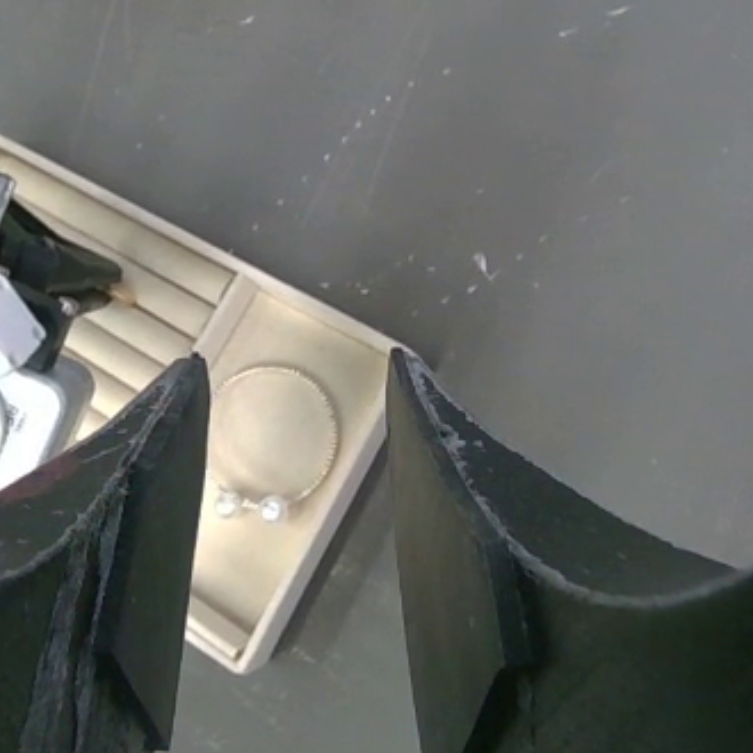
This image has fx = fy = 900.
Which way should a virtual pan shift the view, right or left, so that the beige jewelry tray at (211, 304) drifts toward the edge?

right

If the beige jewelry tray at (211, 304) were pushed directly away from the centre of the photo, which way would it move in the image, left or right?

left

